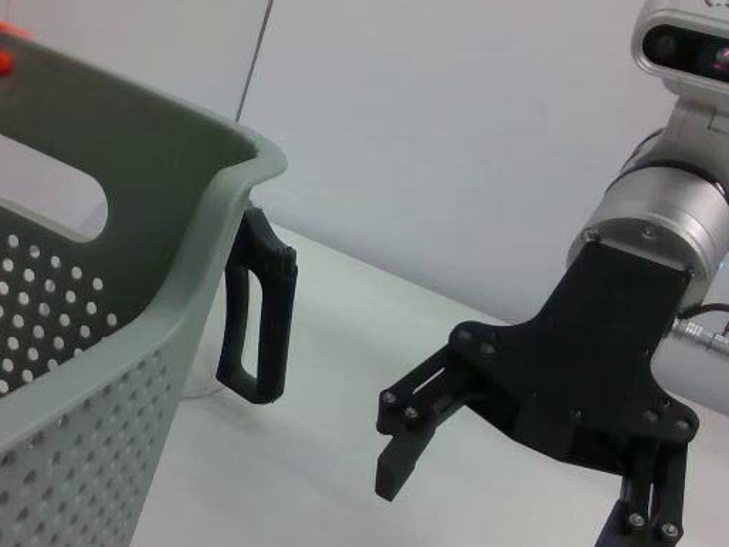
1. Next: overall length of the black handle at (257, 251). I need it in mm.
102
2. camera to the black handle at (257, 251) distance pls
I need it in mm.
462
